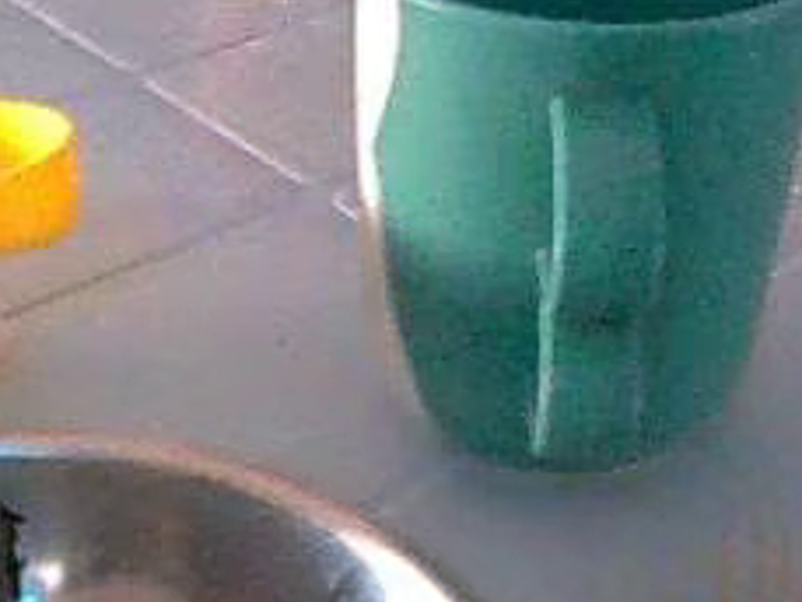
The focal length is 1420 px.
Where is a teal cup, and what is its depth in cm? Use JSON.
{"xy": [583, 61], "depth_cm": 21.7}
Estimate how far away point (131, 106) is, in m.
0.43
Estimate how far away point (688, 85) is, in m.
0.21
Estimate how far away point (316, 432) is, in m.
0.29
